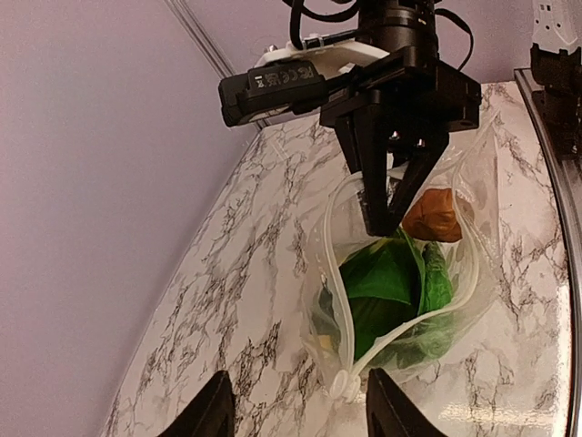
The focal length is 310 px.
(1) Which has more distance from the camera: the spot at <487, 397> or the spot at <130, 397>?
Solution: spot at <130, 397>
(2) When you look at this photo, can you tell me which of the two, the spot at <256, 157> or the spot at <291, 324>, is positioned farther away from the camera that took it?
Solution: spot at <256, 157>
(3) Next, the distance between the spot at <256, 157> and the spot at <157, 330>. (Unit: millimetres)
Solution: 489
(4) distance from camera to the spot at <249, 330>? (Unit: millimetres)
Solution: 448
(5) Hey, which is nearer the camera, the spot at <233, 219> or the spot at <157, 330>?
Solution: spot at <157, 330>
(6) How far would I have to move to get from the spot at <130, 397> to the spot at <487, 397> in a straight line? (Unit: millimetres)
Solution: 588
